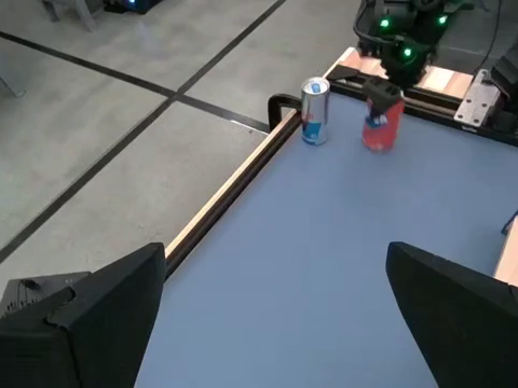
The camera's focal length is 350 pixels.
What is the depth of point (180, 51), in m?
2.744
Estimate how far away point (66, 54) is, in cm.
298.3
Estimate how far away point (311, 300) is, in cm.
54.7
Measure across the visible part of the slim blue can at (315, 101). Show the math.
Real size: about 13.8 cm
Opposite edges: (315, 78), (315, 144)
Size in the image = 144 - 78 = 66 px
